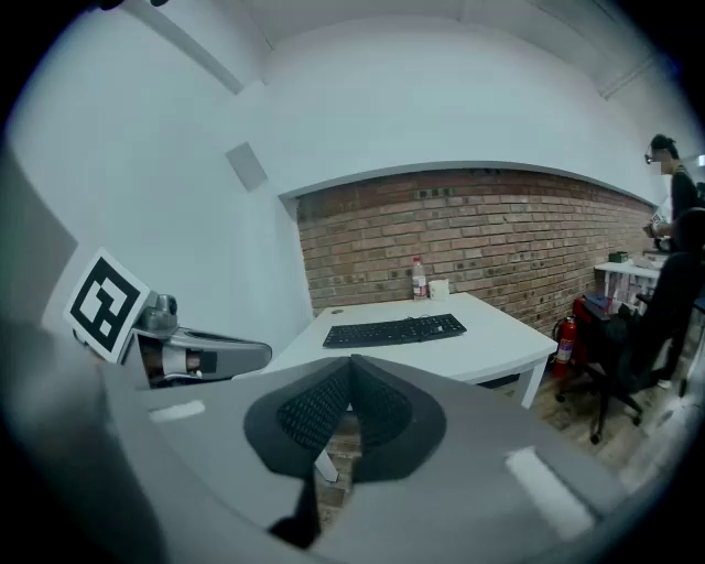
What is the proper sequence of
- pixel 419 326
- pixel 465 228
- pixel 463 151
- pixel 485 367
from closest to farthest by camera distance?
pixel 485 367 → pixel 419 326 → pixel 463 151 → pixel 465 228

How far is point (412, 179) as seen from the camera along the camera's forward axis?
789 millimetres

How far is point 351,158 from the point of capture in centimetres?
67.9

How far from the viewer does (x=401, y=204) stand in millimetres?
821

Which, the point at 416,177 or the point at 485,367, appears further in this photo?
the point at 416,177

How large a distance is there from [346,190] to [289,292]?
0.63 m

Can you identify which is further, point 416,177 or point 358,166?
point 416,177

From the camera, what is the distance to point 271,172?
2.348 feet

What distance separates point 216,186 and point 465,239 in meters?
1.23

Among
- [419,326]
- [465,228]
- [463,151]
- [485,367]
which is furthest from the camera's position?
[465,228]

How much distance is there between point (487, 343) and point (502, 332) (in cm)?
8.6

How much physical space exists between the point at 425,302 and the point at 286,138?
1047mm

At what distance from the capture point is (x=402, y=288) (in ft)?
2.88

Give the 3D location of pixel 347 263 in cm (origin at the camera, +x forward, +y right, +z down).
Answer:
(91.6, -2.7, -7.8)

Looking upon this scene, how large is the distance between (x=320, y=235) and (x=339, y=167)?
1.227 ft

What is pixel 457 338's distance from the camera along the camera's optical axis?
0.42 metres

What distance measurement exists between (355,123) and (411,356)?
0.96 metres

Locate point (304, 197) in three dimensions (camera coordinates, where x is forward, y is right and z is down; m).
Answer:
(0.908, -0.281, -0.472)

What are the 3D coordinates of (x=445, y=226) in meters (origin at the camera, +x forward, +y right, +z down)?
(0.794, 0.490, -0.272)

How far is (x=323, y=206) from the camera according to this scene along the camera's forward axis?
898mm

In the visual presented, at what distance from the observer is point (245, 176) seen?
2.217 feet

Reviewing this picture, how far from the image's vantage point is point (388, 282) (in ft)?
2.92
